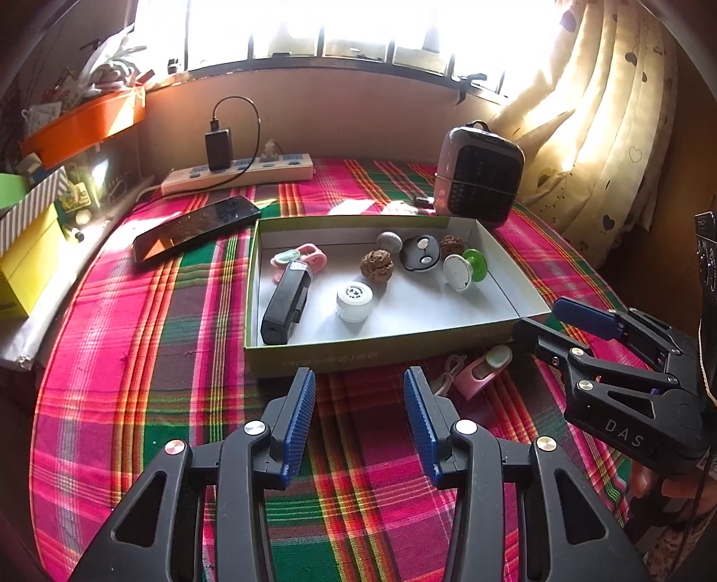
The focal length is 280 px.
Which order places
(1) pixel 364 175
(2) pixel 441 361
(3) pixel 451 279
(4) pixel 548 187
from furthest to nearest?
1. (4) pixel 548 187
2. (1) pixel 364 175
3. (3) pixel 451 279
4. (2) pixel 441 361

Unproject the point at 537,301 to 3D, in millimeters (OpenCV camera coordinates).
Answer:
(162, -2, 213)

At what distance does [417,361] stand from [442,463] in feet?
0.422

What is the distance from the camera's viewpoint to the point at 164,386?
15.3 centimetres

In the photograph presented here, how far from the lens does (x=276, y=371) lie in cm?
16.4

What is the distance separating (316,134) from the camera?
0.480 meters

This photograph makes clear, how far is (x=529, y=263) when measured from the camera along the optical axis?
314mm

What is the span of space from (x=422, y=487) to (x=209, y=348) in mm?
172

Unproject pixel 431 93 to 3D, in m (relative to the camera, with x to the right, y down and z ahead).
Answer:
(0.154, -0.443, 0.440)

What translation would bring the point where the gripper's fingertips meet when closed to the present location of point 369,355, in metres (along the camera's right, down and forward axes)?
(0.007, -0.003, 0.040)

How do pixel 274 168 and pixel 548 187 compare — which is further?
pixel 548 187

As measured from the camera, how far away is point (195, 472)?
0.060m

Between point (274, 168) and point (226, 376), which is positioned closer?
point (226, 376)

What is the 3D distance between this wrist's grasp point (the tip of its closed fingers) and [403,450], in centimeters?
6.3

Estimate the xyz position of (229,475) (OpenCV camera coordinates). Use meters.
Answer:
(-0.033, 0.044, 0.055)

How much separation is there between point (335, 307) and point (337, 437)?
104mm

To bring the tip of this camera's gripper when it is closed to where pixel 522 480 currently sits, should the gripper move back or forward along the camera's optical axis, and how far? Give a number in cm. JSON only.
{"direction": "back", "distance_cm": 7.0}

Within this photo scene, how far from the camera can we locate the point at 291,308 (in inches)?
7.14

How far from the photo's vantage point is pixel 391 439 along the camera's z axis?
0.153 metres

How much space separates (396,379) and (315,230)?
0.524 feet

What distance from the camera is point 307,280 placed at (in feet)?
0.680

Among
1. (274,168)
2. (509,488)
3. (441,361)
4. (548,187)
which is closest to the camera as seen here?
(509,488)

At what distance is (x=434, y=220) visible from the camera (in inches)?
11.03

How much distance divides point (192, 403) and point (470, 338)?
0.197m

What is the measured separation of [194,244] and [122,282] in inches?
3.69

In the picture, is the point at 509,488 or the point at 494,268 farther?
the point at 494,268

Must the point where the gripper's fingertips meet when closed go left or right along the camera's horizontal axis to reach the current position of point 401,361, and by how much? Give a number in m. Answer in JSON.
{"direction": "right", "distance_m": 0.030}
